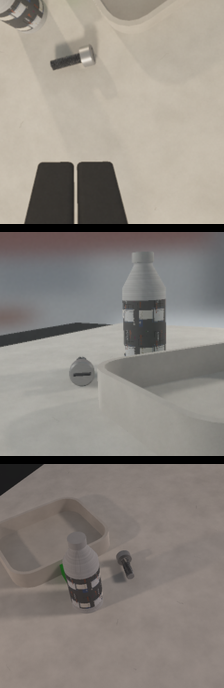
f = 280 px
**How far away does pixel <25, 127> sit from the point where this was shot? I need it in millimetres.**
432 millimeters from the camera.

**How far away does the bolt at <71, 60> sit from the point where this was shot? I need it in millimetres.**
397 millimeters from the camera.

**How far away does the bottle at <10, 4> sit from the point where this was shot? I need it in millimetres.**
330 millimeters from the camera.

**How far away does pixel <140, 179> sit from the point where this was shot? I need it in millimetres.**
403 millimeters from the camera.

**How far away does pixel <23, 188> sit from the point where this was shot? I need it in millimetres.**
434 millimeters from the camera.

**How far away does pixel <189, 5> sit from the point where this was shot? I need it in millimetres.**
391 millimeters from the camera.

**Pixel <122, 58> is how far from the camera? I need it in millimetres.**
The depth is 406 millimeters.

